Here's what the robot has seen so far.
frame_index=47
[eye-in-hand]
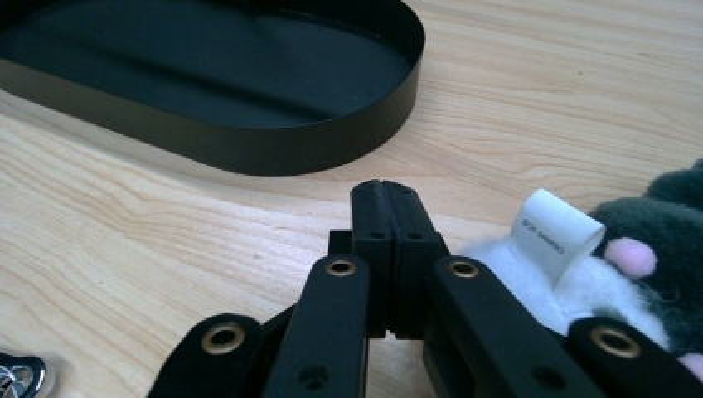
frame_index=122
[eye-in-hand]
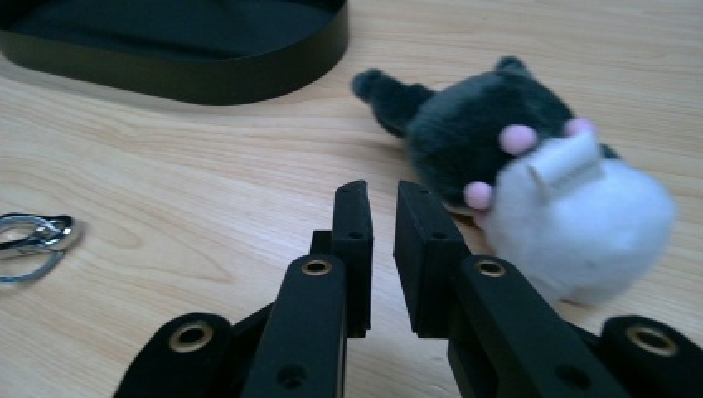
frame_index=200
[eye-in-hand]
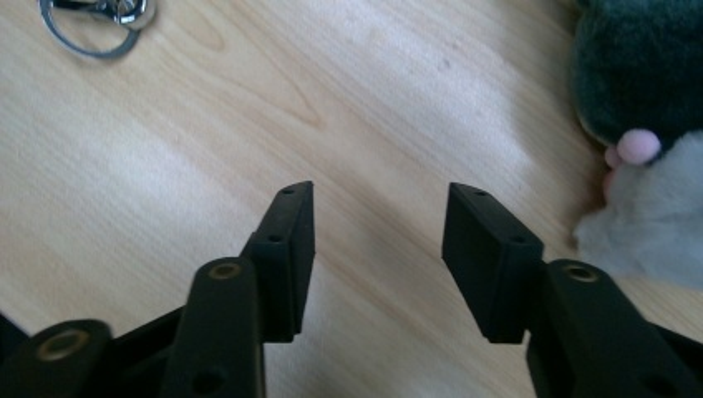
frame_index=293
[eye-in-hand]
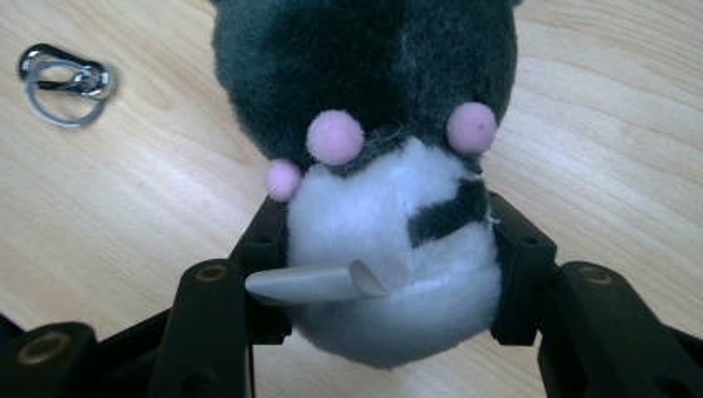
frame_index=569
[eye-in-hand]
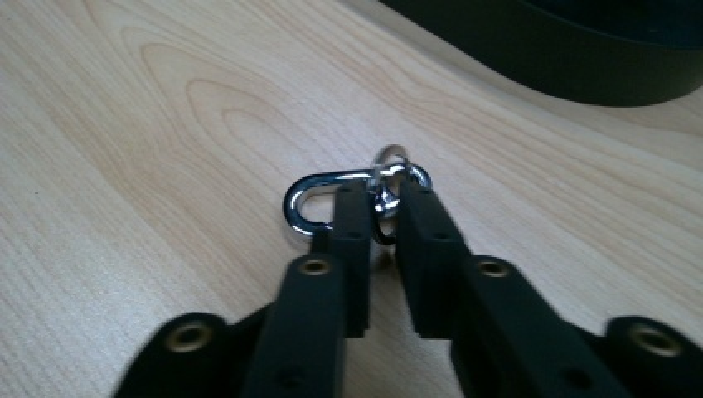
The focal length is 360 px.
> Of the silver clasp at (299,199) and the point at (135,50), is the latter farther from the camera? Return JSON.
{"result": true}
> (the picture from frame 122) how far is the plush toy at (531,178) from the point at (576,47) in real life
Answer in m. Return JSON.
{"result_m": 0.192}
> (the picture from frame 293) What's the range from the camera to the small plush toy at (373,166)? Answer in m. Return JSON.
{"result_m": 0.075}
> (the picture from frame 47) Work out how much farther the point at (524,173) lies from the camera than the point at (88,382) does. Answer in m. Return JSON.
{"result_m": 0.056}
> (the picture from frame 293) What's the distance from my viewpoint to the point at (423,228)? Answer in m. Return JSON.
{"result_m": 0.073}
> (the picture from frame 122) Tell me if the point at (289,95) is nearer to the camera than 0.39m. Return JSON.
{"result": true}
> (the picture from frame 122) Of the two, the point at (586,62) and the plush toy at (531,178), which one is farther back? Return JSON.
{"result": "point at (586,62)"}
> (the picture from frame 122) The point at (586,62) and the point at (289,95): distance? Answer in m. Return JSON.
{"result_m": 0.192}
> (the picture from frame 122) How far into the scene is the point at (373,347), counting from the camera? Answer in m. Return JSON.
{"result_m": 0.128}
